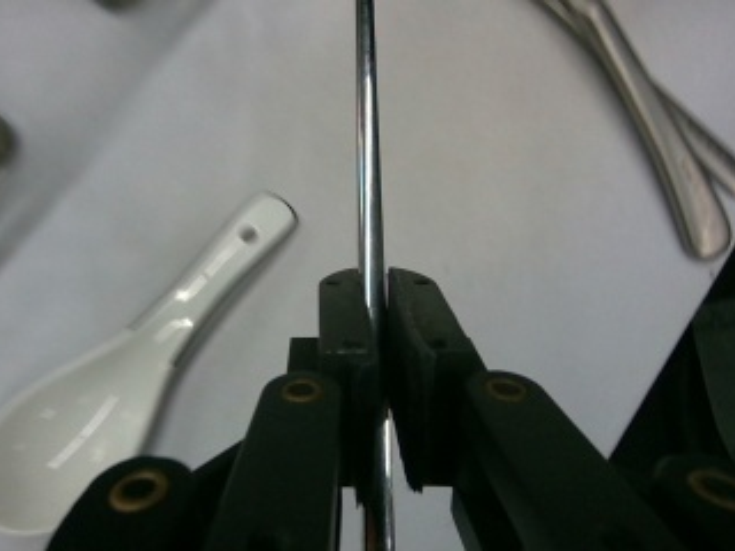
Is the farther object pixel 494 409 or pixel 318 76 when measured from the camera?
pixel 318 76

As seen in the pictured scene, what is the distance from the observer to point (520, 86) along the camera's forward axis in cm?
20.9

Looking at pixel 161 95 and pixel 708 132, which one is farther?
pixel 708 132

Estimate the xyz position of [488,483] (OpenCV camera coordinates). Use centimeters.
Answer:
(1.5, 2.6, 6.4)

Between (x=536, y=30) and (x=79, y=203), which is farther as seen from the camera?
(x=536, y=30)

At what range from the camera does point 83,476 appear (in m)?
0.16

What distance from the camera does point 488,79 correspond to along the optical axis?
20.8 centimetres

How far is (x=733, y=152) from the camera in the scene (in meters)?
0.22

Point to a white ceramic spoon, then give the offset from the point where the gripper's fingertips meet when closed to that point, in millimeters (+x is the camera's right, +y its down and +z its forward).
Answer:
(134,379), offset (-82, 29, 53)

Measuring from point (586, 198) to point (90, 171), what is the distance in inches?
7.57

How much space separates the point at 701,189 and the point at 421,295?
17.3 cm

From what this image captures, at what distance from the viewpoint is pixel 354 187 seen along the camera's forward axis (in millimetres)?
191

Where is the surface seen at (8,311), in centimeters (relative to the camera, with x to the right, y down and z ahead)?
(-12.7, 1.3, 16.6)

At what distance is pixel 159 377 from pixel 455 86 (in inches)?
6.29

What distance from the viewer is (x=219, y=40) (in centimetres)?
19.4

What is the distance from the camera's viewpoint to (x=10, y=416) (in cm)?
15.4

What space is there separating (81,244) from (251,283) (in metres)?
0.06

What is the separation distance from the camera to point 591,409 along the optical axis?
19.0cm
